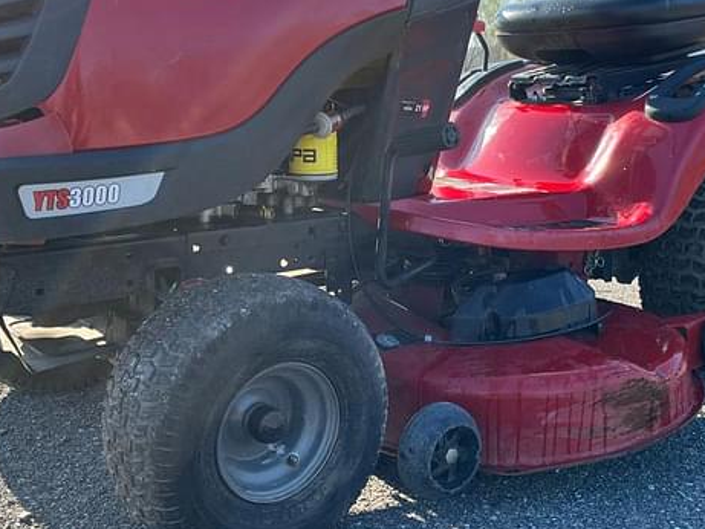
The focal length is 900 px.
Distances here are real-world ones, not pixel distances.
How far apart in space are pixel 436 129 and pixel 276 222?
0.59m

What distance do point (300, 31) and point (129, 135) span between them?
50 cm

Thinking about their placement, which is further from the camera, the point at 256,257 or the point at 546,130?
the point at 546,130

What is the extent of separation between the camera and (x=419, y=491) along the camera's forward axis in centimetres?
237

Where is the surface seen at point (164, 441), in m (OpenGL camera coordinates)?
(-0.41, -0.38, -1.99)

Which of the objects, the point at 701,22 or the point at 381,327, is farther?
the point at 701,22

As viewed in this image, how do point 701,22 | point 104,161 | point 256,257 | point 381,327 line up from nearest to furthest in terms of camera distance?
1. point 104,161
2. point 256,257
3. point 381,327
4. point 701,22

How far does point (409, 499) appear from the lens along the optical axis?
8.53 ft

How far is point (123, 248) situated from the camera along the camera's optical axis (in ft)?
7.13

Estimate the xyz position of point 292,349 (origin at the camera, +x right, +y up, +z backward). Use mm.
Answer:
(-140, -200, -2146)

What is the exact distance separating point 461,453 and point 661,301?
1.53 meters

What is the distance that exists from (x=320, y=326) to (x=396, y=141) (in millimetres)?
695

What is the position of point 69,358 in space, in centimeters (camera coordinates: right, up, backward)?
(-80, -27, -260)

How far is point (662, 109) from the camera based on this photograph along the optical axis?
3.16 meters

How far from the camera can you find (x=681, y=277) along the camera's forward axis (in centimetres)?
347

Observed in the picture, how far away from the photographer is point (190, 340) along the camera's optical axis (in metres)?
2.02

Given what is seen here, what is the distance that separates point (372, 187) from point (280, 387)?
66 cm

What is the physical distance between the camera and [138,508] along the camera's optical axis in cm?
204

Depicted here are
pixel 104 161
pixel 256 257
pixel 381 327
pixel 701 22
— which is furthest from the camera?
pixel 701 22

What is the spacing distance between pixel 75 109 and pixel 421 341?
1.34 m

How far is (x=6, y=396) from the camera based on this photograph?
3393mm

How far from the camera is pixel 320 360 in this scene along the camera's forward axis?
220 cm

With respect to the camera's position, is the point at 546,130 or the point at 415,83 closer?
the point at 415,83
